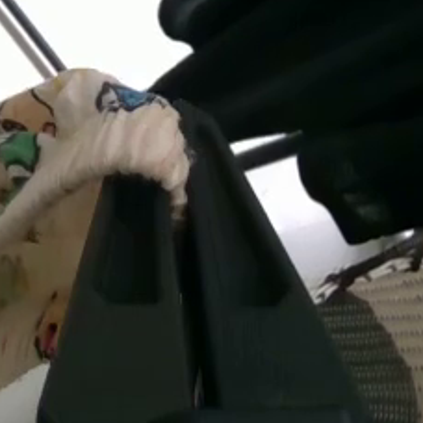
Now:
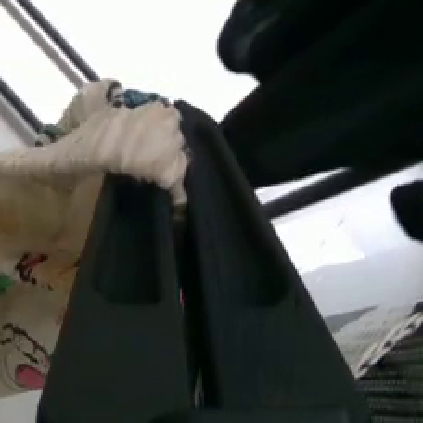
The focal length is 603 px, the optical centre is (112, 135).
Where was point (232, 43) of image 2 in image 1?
[174, 8]
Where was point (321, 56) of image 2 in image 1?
[261, 27]
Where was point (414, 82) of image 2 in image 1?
[347, 60]
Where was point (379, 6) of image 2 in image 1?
out of view
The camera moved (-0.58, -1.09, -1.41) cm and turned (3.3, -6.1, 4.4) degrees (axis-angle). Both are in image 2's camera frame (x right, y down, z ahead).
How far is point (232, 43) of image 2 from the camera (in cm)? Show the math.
Same point in image 1: (174, 8)
Lens distortion: small
With the camera's turn undone = (174, 8) rotated by (-3.3, 6.1, -4.4) degrees = (230, 35)
Shift in y = 35 - 43 = -8 px, too small to triangulate
Depth: about 86.1 cm
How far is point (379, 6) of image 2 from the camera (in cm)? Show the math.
Same point in image 1: out of view, so can't triangulate
Depth: about 69.3 cm
